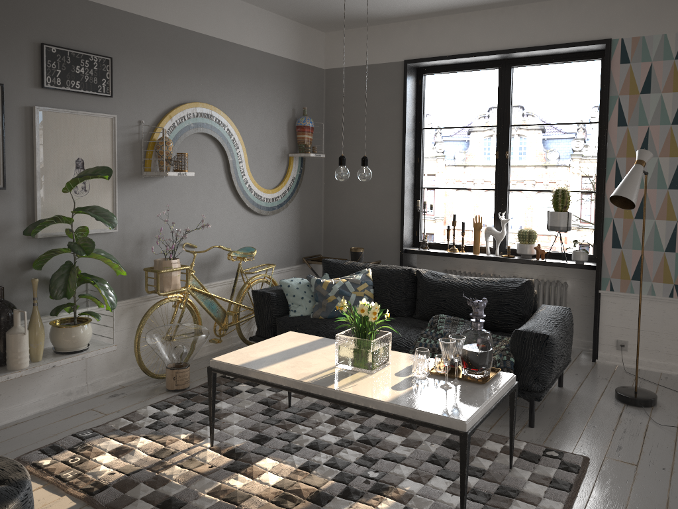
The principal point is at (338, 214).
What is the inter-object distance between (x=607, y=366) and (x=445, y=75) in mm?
35110

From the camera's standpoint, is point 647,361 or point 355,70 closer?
point 647,361

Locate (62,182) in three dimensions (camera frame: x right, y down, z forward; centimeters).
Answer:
(-175, -20, 372)

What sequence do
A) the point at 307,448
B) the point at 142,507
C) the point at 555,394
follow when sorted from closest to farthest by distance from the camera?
1. the point at 142,507
2. the point at 307,448
3. the point at 555,394

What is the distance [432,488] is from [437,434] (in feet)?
2.00

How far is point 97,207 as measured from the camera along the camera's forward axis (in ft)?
12.0

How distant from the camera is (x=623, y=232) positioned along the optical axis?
15.5 ft

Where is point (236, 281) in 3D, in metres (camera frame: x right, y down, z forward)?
(-0.85, 0.56, 4.87)

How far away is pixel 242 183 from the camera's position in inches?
202

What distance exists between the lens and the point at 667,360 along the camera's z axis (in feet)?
15.0

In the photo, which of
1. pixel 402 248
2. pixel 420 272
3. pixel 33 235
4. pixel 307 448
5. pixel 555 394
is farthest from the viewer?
pixel 402 248

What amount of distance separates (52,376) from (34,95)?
5.79ft

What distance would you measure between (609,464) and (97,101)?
12.4 ft

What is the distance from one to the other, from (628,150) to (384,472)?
3246 mm

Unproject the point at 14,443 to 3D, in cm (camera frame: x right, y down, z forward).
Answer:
(-179, 127, 324)

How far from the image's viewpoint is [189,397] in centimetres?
388

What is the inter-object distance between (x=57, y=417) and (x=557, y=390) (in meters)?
3.32

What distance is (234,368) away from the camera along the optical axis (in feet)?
10.0

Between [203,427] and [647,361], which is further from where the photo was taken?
[647,361]

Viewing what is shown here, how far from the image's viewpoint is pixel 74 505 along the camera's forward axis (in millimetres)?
2641

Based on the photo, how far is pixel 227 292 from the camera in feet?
16.7

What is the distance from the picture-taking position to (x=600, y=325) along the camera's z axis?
483cm

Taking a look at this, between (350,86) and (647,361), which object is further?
(350,86)
